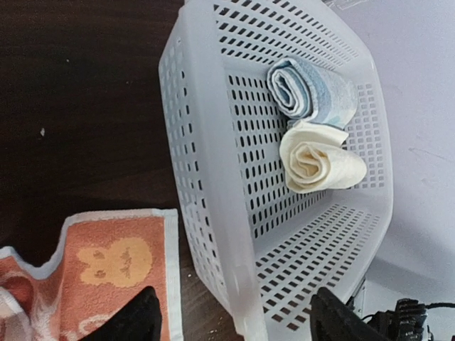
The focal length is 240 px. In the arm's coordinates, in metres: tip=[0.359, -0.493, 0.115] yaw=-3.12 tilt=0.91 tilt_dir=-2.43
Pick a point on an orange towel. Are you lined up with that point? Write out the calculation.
Orange towel: pixel (114, 270)
Spot straight below the gripper: (143, 258)
Offset right in the image ~ -0.023 m
Offset up in the image ~ -0.008 m
Image right, in the arm's axes = (cos(yaw), sin(yaw)) = (cos(-3.12), sin(-3.12)) = (-1.000, -0.022)
Image up, in the arm's axes = (-sin(yaw), cos(yaw)) = (0.022, -1.000)
Move = offset right * image right + offset up * image up = -0.023 * (-1.000, -0.022) + (-0.008) * (0.022, -1.000) = (0.023, 0.009) m
Goal = tip + move = (0.359, -0.493) + (0.023, 0.009) = (0.382, -0.484) m
Length of the move = sqrt(0.023**2 + 0.009**2) = 0.025 m
Lined up (within 0.02 m)? 0.025 >= 0.02, so no
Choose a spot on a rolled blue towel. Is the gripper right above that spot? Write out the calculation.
Rolled blue towel: pixel (313, 89)
Spot straight below the gripper: (143, 258)
Offset right in the image ~ 0.136 m
Offset up in the image ~ 0.154 m
Image right, in the arm's axes = (cos(yaw), sin(yaw)) = (cos(-3.12), sin(-3.12)) = (-1.000, -0.022)
Image up, in the arm's axes = (-sin(yaw), cos(yaw)) = (0.022, -1.000)
Move = offset right * image right + offset up * image up = 0.136 * (-1.000, -0.022) + 0.154 * (0.022, -1.000) = (-0.133, -0.157) m
Goal = tip + move = (0.359, -0.493) + (-0.133, -0.157) = (0.226, -0.650) m
Length of the move = sqrt((-0.133)**2 + (-0.157)**2) = 0.206 m
Lined up (within 0.02 m)? 0.206 >= 0.02, so no
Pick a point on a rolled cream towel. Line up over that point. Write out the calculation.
Rolled cream towel: pixel (320, 165)
Spot straight below the gripper: (143, 258)
Offset right in the image ~ 0.158 m
Offset up in the image ~ 0.080 m
Image right, in the arm's axes = (cos(yaw), sin(yaw)) = (cos(-3.12), sin(-3.12)) = (-1.000, -0.022)
Image up, in the arm's axes = (-sin(yaw), cos(yaw)) = (0.022, -1.000)
Move = offset right * image right + offset up * image up = 0.158 * (-1.000, -0.022) + 0.080 * (0.022, -1.000) = (-0.156, -0.083) m
Goal = tip + move = (0.359, -0.493) + (-0.156, -0.083) = (0.203, -0.576) m
Length of the move = sqrt((-0.156)**2 + (-0.083)**2) = 0.177 m
Lined up before the move (within 0.02 m)? 0.177 >= 0.02, so no
